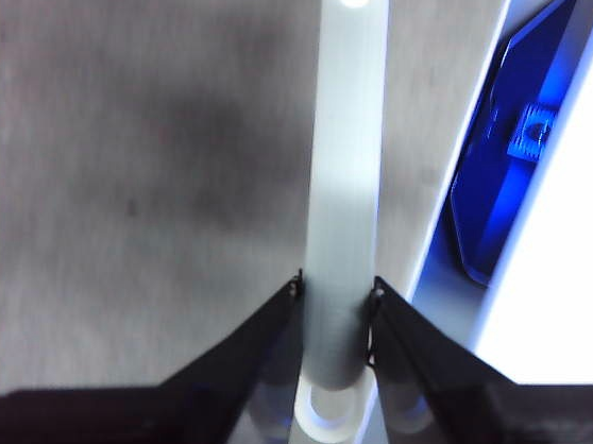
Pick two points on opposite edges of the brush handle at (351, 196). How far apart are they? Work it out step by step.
True size ≈ 1.7 cm
Edges: (310, 193), (379, 198)
Size in the image = sqrt((379 - 310)^2 + (198 - 193)^2) = 69 px
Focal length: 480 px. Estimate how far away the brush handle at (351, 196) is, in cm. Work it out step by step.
Distance from the camera = focal length * true size / size in the image = 480 * 1.7 / 69 = 11.8 cm
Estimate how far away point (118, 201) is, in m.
0.261
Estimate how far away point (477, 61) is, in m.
0.229
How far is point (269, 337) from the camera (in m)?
0.096
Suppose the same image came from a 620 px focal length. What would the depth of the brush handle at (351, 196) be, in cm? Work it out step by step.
Distance from the camera = focal length * true size / size in the image = 620 * 1.7 / 69 = 15.3 cm
